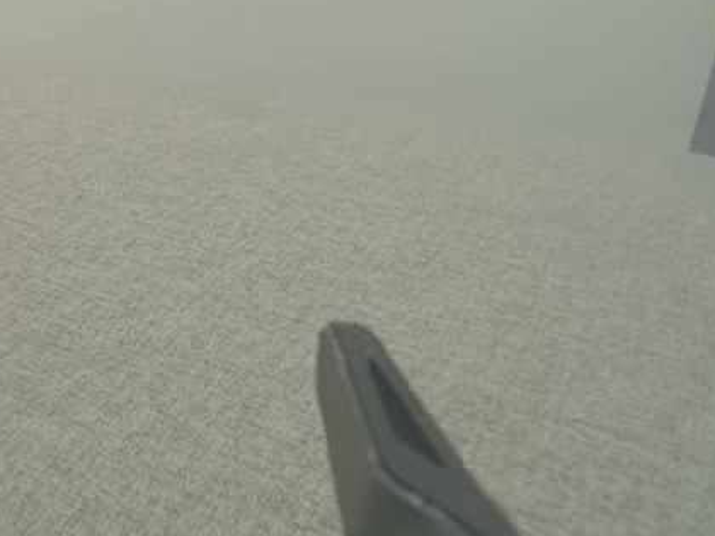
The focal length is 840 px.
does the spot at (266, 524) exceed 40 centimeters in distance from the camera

No

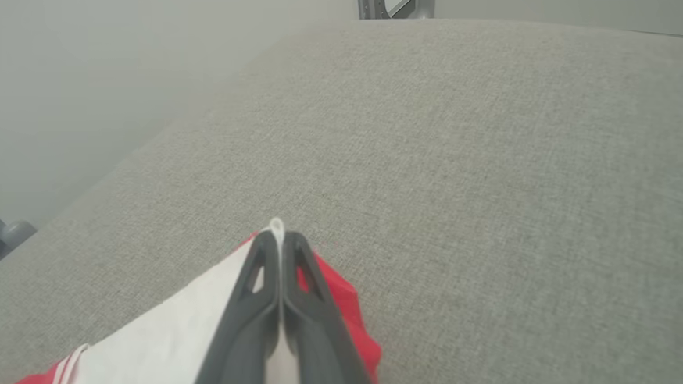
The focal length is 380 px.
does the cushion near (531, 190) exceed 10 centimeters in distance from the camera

Yes

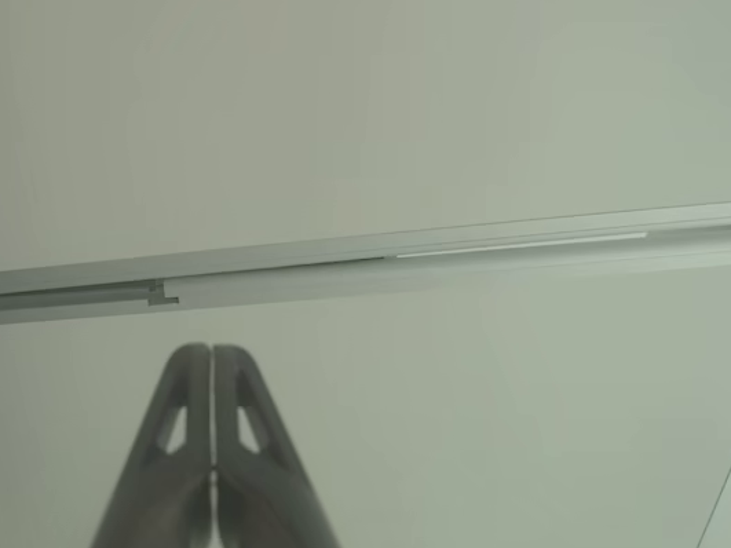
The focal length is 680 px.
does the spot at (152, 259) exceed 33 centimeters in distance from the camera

Yes

